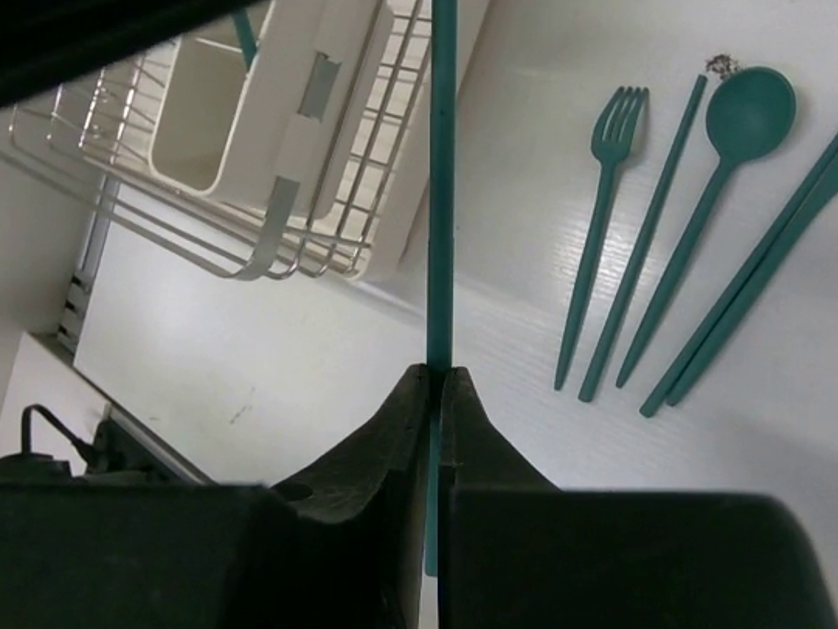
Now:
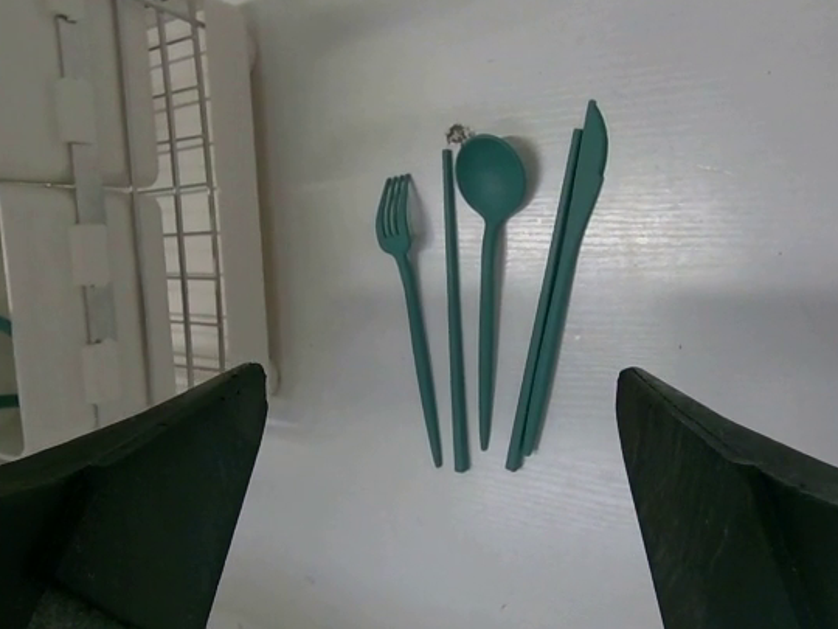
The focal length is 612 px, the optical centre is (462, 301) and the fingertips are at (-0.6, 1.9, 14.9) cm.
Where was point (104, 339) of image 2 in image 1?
[312, 116]
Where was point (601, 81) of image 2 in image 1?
out of view
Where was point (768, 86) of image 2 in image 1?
out of view
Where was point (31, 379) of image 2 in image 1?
[246, 120]
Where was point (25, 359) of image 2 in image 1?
[251, 96]
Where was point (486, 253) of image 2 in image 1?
[710, 190]
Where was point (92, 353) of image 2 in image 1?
[298, 123]
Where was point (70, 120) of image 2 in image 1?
out of view
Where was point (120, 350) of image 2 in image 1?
[319, 134]
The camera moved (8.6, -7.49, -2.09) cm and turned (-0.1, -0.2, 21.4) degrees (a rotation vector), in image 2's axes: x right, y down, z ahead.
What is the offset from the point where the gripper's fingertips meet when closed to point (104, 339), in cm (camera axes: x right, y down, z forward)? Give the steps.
Match in image 1: (312, 116)
Lens distortion: small
With the camera's turn undone = (312, 116) rotated by (0.1, 0.2, -21.4) degrees = (257, 182)
Shift in y = 182 - 339 = -157 px
Pixels from centre = 182 - 301 = -119 px
Depth = (focal length · move down - pixels from centre · move ahead) / shift = (612 · (-7.49) - (-119) · (-2.09)) / (-157) = (-4583.88 - 248.71) / (-157) = -4832.59 / (-157) = 30.8 cm
Right of the camera ≈ -18.2 cm
Down from the camera ≈ 1.9 cm
Offset = (right, down, depth) - fingertips = (-18.2, 1.9, 30.8) - (-0.6, 1.9, 14.9) = (-17.6, 0.0, 15.9) cm
Is that point where the fingertips would close? no
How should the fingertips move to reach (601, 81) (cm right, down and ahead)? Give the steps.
Match in image 1: out of view, so can't triangulate
Estimated depth ≈ 29.7 cm
Right of the camera = (x - centre x) · depth / focal length = (601 - 462) · 29.7 / 612 = 6.7 cm
Down from the camera = (y - centre y) · depth / focal length = (81 - 301) · 29.7 / 612 = -10.7 cm
Offset = (right, down, depth) - fingertips = (6.7, -10.7, 29.7) - (-0.6, 1.9, 14.9) = (7.3, -12.6, 14.8) cm
Is that point where the fingertips would close? no
